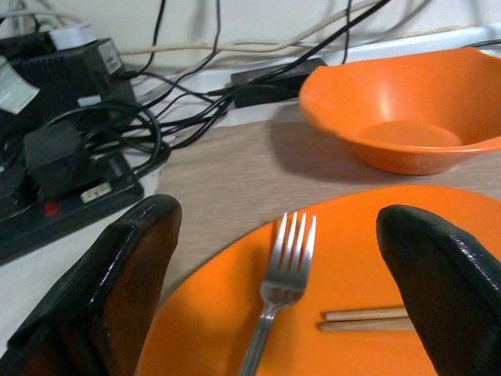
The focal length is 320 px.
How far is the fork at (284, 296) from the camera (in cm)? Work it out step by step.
True span ≈ 2.1 cm
Endpoints: (261, 290), (297, 300)
Span in pixels = √((297 - 261)² + (300 - 290)²) = 37 px
Depth = focal length · true span / span in pixels = 320 · 2.1 / 37 = 18.2 cm
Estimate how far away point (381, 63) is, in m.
0.330
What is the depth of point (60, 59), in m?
0.356
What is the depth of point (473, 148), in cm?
19.2
